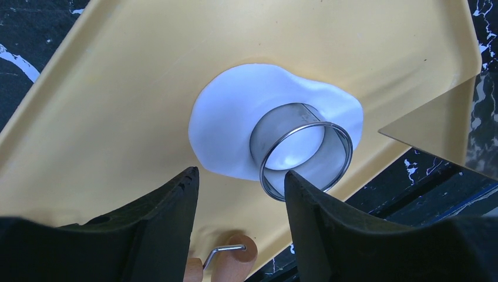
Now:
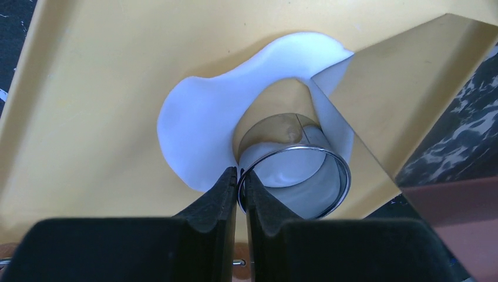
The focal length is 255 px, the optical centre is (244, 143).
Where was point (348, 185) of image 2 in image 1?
[349, 160]
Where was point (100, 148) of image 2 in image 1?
[123, 125]
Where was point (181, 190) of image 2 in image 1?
hidden
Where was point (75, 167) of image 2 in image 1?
[90, 145]
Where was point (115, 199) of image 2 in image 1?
[125, 182]
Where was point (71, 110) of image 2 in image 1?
[102, 83]
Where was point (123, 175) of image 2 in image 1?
[139, 156]
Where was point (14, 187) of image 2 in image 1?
[12, 167]
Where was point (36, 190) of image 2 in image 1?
[38, 172]
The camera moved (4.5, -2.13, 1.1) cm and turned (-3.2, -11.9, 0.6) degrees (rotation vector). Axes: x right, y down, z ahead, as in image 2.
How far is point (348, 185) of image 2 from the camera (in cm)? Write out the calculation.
Same point in image 1: (349, 160)
Lens distortion: small
Without the rotation = (349, 160) rotated by (3.2, 11.9, -0.6) degrees = (418, 145)
Disparity in x = 418 - 348 = 70 px
Pixels from centre = 418 - 244 = 174 px
Depth = (focal length · move right - pixels from centre · move ahead) / disparity = (255 · 4.5 - 174 · 1.1) / 70 = (1147.5 - 191.4) / 70 = 956.1 / 70 = 13.7 cm
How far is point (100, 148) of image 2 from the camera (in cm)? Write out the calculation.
Same point in image 1: (123, 125)
Lens distortion: small
Without the rotation = (123, 125) rotated by (3.2, 11.9, -0.6) degrees = (182, 113)
Disparity in x = 182 - 100 = 82 px
Pixels from centre = 182 - 244 = -62 px
Depth = (focal length · move right - pixels from centre · move ahead) / disparity = (255 · 4.5 - (-62) · 1.1) / 82 = (1147.5 - (-68.2)) / 82 = 1215.7 / 82 = 14.8 cm
